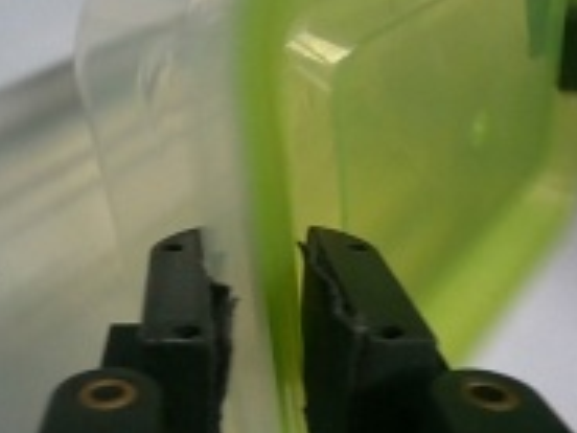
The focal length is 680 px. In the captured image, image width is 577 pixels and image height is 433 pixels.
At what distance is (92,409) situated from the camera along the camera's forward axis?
64 mm

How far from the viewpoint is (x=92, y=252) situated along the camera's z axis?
6.18 inches

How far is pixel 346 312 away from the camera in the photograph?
3.29 inches

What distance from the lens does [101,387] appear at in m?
0.067

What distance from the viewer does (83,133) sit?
0.564 ft

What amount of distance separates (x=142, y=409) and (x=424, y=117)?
14.0 centimetres

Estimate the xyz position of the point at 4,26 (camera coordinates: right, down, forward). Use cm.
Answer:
(-7.5, -5.0, 17.5)

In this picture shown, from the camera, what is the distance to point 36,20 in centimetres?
18.2

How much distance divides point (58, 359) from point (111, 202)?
4.2 centimetres

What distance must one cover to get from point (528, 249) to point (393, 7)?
0.329 feet

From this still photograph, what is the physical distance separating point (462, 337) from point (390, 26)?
9.1 cm

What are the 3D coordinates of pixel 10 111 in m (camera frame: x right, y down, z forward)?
(-0.069, -0.026, 0.164)

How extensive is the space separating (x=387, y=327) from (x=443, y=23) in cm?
12.5

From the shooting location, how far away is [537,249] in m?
0.239

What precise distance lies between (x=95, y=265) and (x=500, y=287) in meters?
0.128

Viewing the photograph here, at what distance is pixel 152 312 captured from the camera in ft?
0.266

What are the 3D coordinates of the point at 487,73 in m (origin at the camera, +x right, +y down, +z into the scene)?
(0.053, -0.039, 0.198)

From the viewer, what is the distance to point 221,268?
0.353ft

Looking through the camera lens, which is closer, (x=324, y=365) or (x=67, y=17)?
(x=324, y=365)

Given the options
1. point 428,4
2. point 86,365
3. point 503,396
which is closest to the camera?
point 503,396

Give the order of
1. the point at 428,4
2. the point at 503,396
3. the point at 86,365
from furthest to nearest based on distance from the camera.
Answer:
the point at 428,4 → the point at 86,365 → the point at 503,396

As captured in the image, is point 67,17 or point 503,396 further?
point 67,17
